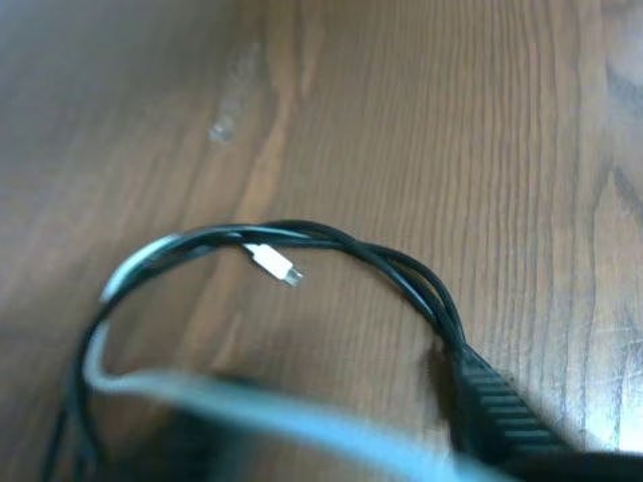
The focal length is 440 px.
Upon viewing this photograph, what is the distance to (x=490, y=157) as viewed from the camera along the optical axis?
23.4 cm

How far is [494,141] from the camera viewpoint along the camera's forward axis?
238 millimetres

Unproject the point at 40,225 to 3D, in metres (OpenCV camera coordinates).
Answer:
(-0.152, -0.008, 0.249)

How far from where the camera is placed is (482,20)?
28.0cm

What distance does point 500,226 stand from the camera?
0.216m

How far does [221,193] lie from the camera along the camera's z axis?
0.244m

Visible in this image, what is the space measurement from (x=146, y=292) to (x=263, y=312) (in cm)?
6.1

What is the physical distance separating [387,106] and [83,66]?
0.672ft

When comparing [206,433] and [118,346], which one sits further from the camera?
[118,346]

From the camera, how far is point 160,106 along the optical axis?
277 mm

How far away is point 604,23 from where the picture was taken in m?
0.268

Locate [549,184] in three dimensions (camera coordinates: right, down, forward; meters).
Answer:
(0.122, -0.030, 0.223)

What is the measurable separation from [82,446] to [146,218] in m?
0.112

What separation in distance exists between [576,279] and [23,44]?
1.251ft

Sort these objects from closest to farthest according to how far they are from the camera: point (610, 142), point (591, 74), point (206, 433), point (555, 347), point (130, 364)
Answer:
1. point (206, 433)
2. point (555, 347)
3. point (130, 364)
4. point (610, 142)
5. point (591, 74)

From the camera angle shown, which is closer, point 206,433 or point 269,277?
point 206,433

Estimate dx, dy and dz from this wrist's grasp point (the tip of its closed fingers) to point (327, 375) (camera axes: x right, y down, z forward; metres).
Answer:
(-0.004, 0.026, 0.101)

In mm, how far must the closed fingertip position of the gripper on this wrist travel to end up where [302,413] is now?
105

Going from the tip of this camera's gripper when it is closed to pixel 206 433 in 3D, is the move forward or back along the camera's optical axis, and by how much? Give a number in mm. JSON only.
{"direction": "back", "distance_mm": 23}

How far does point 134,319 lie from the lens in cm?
21.9

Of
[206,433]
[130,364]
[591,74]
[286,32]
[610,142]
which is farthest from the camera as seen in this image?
[286,32]

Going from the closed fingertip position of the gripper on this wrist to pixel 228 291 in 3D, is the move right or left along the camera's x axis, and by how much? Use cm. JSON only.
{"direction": "left", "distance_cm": 5.2}

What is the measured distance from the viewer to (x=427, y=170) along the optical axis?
23.5cm

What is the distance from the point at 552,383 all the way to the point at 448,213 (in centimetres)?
9.4

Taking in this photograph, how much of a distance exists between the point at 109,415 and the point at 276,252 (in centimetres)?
10.4

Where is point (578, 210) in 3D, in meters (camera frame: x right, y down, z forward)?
(0.133, -0.016, 0.214)

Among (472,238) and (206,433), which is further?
(472,238)
